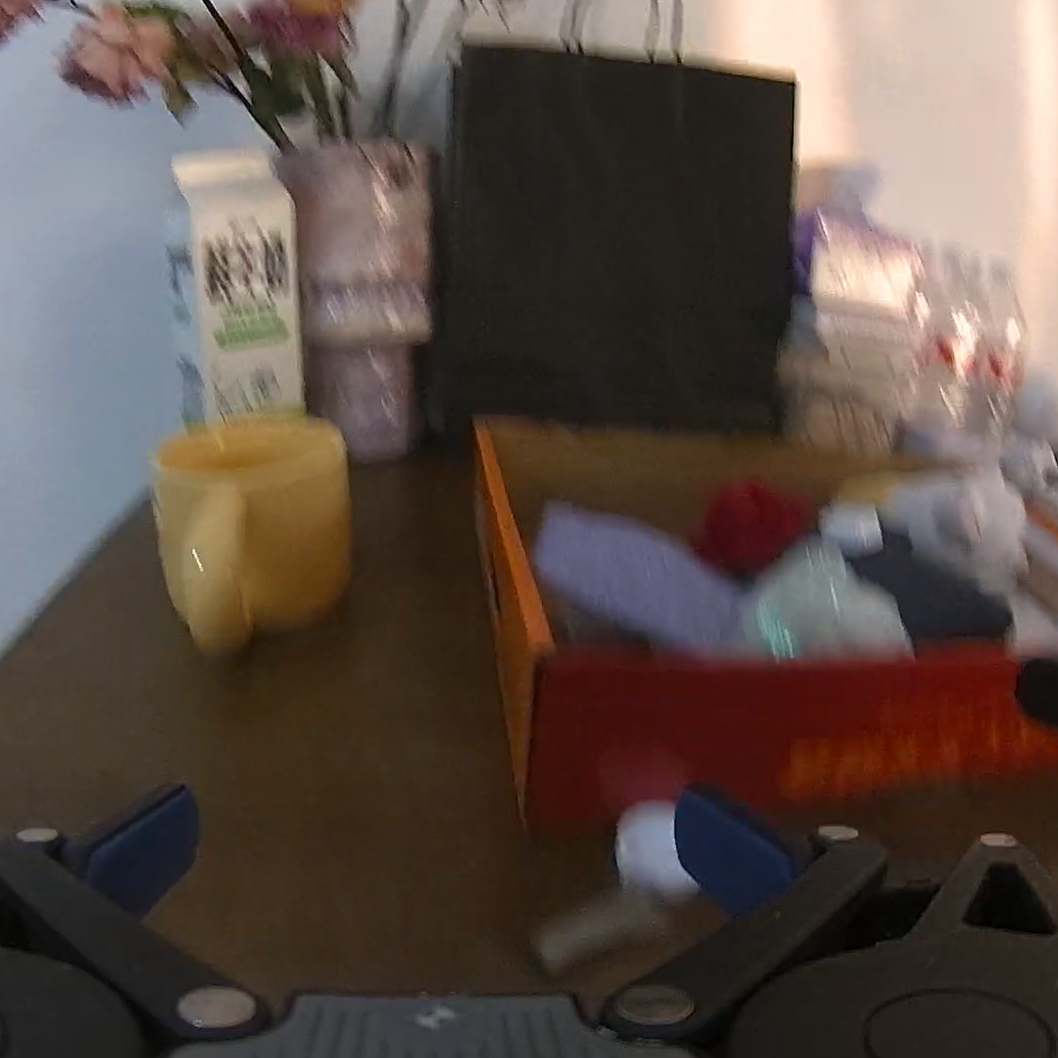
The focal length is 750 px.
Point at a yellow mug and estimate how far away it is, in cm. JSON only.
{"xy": [251, 527], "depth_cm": 31.8}
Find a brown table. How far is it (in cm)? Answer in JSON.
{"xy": [343, 720], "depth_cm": 29.3}
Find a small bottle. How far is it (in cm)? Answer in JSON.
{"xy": [599, 931], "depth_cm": 19.9}
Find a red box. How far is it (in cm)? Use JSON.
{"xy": [792, 728], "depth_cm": 21.7}
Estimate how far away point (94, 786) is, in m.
0.25
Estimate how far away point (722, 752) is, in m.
0.22
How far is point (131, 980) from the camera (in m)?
0.06
